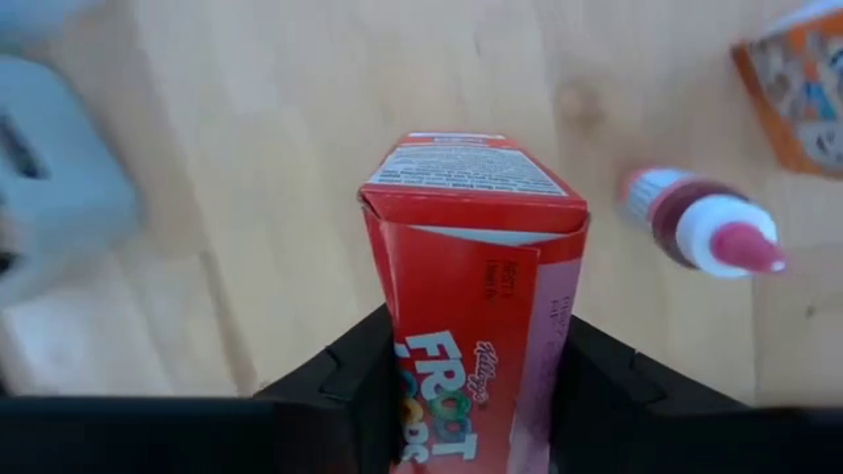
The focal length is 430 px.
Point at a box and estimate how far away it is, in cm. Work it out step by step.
Position in the image: (478, 219)
Edge pixels: (387, 303), (572, 303)
Span in pixels = 572 - 387 = 185 px
Physical span ≈ 3.2 cm
Distance = focal length × physical span / span in pixels = 430 × 3.2 / 185 = 7.4 cm
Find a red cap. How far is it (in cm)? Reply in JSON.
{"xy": [744, 250], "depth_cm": 13.6}
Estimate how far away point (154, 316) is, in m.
0.318
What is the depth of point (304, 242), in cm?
28.1
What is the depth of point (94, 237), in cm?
26.6
